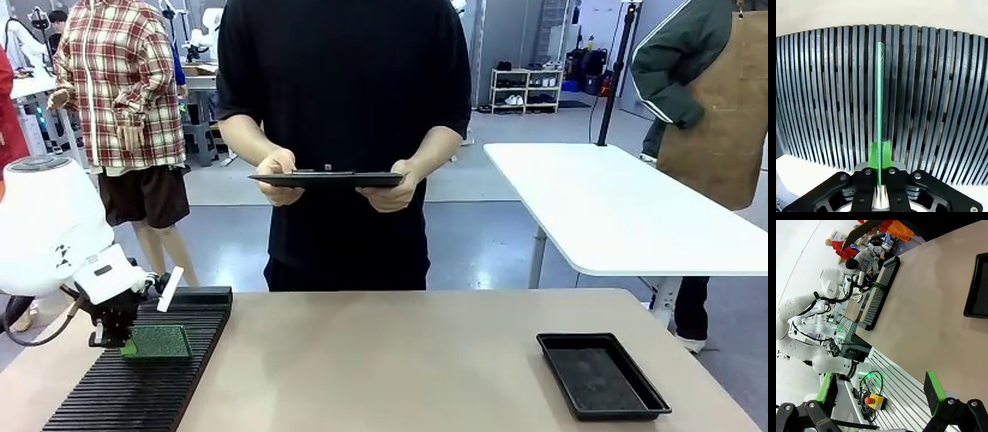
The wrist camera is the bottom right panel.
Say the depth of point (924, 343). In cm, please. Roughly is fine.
49 cm

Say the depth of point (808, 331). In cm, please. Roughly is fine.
186 cm

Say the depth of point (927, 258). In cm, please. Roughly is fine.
65 cm

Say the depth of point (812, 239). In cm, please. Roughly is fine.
438 cm

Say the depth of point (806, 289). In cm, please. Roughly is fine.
477 cm

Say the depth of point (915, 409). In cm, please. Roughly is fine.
59 cm

